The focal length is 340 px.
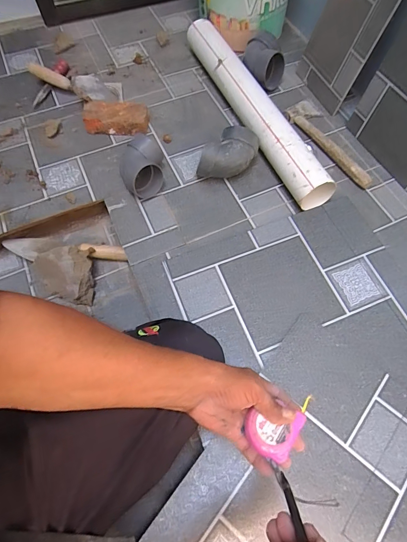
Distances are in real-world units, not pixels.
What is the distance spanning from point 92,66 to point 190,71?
298 millimetres

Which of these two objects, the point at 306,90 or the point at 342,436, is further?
the point at 306,90

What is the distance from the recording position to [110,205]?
0.783 m

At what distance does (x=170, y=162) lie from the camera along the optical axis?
840 millimetres

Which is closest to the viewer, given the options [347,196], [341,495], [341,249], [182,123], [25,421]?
[25,421]

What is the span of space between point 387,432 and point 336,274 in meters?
0.293

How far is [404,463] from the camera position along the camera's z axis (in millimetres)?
536

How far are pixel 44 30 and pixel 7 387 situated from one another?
1.229m

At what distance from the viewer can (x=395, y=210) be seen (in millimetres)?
769

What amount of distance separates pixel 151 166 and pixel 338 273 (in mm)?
467

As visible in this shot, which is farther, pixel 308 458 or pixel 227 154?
pixel 227 154

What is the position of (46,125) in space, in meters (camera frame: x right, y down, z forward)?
(-0.408, -0.381, 0.899)

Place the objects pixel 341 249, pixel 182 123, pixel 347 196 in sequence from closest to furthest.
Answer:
pixel 341 249, pixel 347 196, pixel 182 123

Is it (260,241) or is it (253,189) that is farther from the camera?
(253,189)

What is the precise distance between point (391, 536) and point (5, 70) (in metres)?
1.416

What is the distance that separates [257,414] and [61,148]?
2.553 feet

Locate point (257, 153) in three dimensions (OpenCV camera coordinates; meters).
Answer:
(0.132, -0.288, 0.809)

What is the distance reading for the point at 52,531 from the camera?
1.175 ft

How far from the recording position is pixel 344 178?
2.662 feet

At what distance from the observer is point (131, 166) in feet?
2.516

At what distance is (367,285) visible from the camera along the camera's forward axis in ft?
2.220

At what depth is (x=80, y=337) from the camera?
13.36 inches

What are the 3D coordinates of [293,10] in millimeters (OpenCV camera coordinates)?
(324, -940, 1167)
